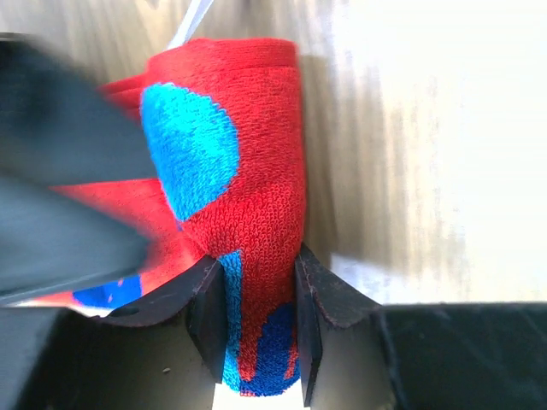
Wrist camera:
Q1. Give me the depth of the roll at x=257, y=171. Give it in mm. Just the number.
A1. 114

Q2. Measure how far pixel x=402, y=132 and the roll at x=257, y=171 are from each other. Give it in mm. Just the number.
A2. 58

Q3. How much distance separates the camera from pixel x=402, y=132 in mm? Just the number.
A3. 126

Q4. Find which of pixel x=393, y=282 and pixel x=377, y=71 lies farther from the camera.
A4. pixel x=393, y=282

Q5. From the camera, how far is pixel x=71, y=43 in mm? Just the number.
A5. 165

